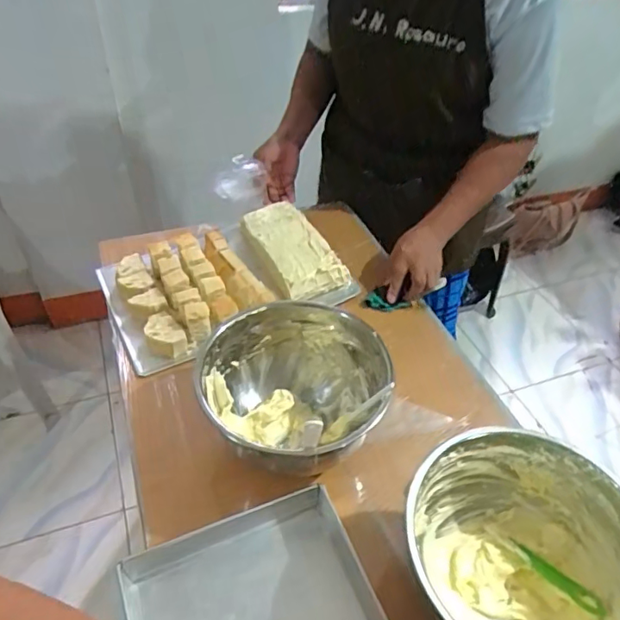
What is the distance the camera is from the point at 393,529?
562 mm

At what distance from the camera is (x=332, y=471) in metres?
0.607

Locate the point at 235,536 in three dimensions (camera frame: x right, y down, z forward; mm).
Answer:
(-77, 237, 549)

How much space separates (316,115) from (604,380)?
1.233 metres

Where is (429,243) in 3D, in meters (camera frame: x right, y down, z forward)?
(0.184, -0.102, 0.820)

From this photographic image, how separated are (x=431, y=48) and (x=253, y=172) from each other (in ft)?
1.086

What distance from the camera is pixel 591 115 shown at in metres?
1.771

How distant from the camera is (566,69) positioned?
5.351ft

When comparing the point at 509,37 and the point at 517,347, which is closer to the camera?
the point at 509,37

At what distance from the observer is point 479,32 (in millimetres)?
728

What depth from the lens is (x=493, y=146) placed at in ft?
2.663

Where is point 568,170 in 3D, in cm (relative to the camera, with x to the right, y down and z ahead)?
(93.3, -50.4, 193.6)

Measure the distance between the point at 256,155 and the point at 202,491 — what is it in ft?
1.802

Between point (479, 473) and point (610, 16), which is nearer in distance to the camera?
point (479, 473)

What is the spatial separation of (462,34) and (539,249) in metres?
1.441

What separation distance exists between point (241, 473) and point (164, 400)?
0.148 metres

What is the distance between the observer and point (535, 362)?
5.485 feet

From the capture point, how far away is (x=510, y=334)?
68.80 inches

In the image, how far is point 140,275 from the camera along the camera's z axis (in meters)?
0.794

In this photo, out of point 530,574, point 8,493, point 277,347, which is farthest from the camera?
point 8,493

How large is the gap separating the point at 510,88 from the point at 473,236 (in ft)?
0.791

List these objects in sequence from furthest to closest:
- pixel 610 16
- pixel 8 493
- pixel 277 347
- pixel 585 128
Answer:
pixel 585 128 → pixel 610 16 → pixel 8 493 → pixel 277 347
